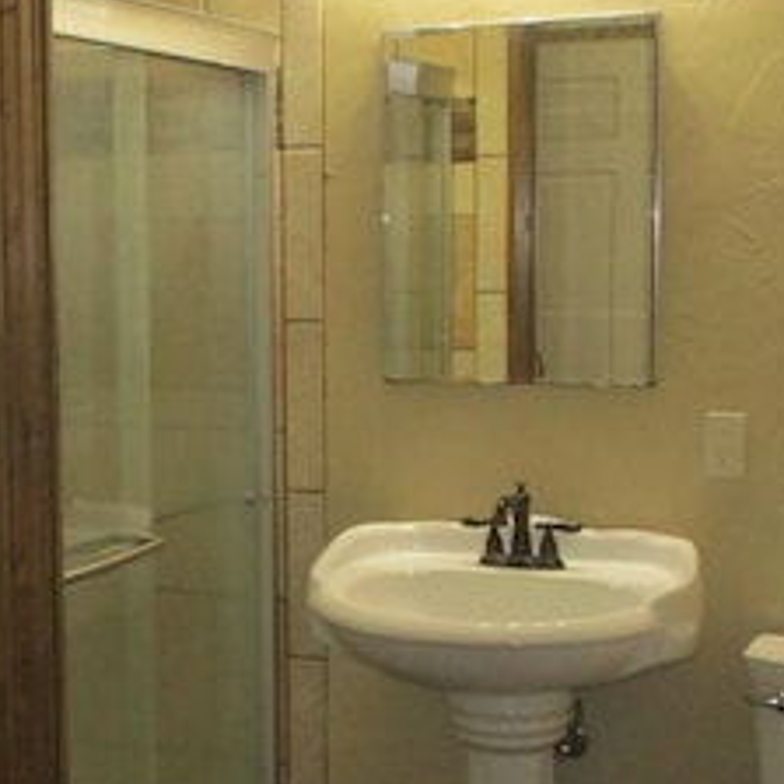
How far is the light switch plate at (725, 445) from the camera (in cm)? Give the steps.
Endpoints: (726, 410), (724, 480)
Physical size ≈ 11.8 cm
Size in the image = √((726 - 724)² + (480 - 410)²) = 70 px
Focal length ≈ 1780 px
Distance from the camera = focal length · physical size / size in the image = 1780 · 11.8 / 70 = 300.1 cm
